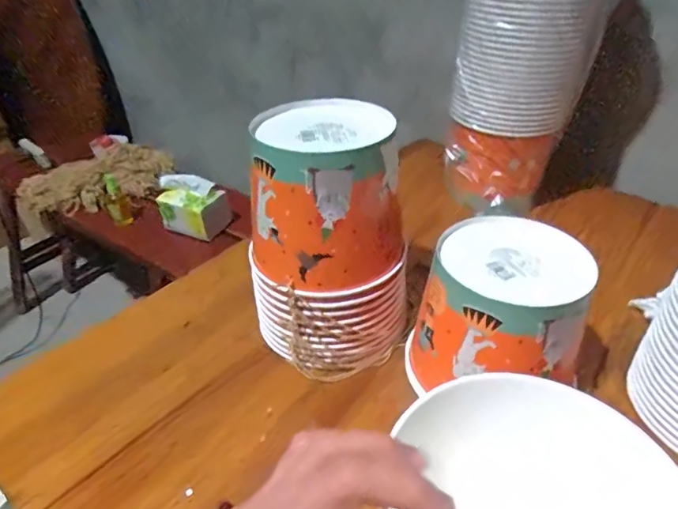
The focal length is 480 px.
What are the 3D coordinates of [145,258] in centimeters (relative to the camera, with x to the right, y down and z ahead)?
(-53.1, 1.0, 130.0)

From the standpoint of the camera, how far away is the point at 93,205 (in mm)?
1169

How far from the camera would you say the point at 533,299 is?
0.373 metres

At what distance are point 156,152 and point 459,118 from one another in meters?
0.877

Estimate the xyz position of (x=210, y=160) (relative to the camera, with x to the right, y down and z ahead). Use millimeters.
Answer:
(-384, -280, 1422)

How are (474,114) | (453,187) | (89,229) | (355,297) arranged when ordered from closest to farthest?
(355,297) < (474,114) < (453,187) < (89,229)

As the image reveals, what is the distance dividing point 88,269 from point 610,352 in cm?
154.7

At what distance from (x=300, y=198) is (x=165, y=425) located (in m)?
0.246

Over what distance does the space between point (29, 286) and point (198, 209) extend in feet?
3.120

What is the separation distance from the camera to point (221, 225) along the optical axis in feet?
3.487

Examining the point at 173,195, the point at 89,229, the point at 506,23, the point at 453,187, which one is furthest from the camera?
the point at 89,229

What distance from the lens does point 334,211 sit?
399 mm

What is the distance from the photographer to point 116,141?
4.130 feet

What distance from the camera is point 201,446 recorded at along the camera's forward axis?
0.426 metres

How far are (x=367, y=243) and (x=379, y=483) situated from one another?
0.847ft

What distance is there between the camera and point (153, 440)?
42.8 centimetres

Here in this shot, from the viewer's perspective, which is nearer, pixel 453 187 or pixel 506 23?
pixel 506 23

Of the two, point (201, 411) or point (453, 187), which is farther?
point (453, 187)

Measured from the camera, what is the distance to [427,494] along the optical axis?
19.5 cm

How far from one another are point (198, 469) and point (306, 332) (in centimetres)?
15.3

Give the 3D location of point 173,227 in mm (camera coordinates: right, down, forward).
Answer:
(-361, -59, 1037)

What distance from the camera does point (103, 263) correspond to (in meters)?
1.582

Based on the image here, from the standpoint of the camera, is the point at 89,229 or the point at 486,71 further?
the point at 89,229
